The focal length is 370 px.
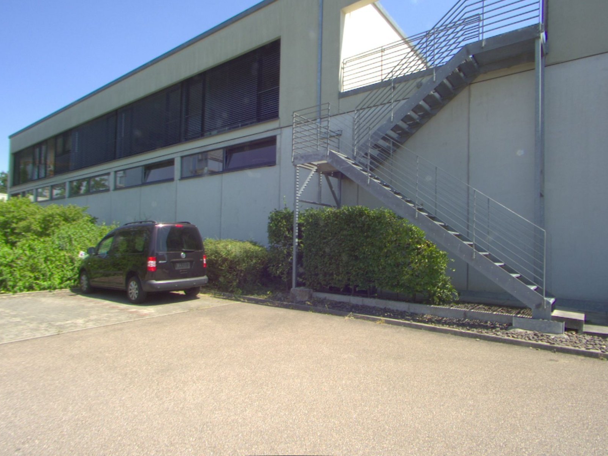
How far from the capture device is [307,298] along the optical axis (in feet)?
27.7

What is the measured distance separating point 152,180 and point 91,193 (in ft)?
11.3

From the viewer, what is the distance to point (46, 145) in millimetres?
25631

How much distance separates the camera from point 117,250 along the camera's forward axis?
9013mm

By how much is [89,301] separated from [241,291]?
3.57 meters

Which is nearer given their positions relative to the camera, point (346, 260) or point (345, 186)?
point (346, 260)

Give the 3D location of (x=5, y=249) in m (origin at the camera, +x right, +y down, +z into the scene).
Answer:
(-7.88, 0.53, 9.54)

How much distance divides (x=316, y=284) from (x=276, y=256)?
148 cm

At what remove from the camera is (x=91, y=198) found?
2061 cm

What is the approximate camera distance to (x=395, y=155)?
979cm

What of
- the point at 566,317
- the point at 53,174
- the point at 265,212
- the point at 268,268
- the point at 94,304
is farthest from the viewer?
the point at 53,174

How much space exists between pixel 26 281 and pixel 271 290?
6.62m

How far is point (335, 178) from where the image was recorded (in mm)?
10632

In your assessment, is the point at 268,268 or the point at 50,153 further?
the point at 50,153

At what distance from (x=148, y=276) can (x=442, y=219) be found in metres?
6.36

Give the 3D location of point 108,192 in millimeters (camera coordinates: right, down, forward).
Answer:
(-10394, -1819, 19485)

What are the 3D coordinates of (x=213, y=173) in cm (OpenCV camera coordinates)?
(-354, -206, 1447)

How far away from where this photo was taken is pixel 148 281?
26.7ft

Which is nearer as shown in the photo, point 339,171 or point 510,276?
point 510,276

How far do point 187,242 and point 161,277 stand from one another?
5.14 feet

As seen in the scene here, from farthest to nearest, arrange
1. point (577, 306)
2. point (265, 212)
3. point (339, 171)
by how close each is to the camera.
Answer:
point (265, 212) → point (339, 171) → point (577, 306)

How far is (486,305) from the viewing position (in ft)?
24.9

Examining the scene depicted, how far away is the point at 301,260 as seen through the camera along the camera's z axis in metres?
9.50
